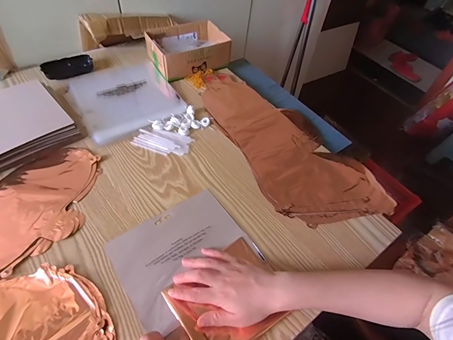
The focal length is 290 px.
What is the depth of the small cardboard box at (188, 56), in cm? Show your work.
Opposite edges: (149, 56), (231, 40)
Physical span ≈ 21.3 cm
Apparent span = √((231 - 149)² + (56 - 40)²) = 84 px
Distance = focal length × physical span / apparent span = 290 × 21.3 / 84 = 73.5 cm
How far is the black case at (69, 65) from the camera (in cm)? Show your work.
Opposite edges: (41, 70), (92, 59)
Physical span ≈ 12.4 cm
Apparent span = √((92 - 41)² + (70 - 59)²) = 52 px
Distance = focal length × physical span / apparent span = 290 × 12.4 / 52 = 69.2 cm
